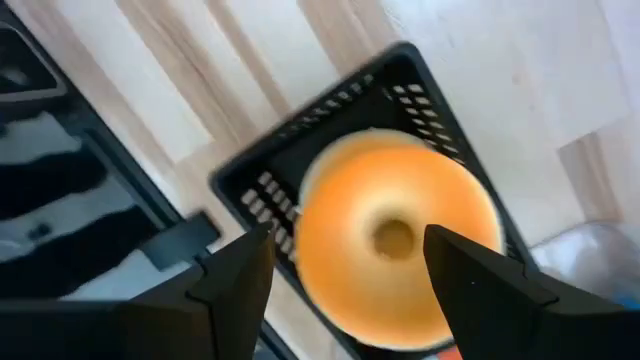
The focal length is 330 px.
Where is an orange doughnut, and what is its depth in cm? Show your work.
Location: (395, 245)
Edge pixels: (342, 328), (444, 157)
Span in pixels = sqrt((444 - 342)**2 + (328 - 157)**2) = 199 px
True span ~ 7.1 cm
Depth = focal length * true span / span in pixels = 330 * 7.1 / 199 = 11.8 cm
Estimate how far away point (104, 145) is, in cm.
21.0
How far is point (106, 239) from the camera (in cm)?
23.5
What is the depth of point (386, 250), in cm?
12.0
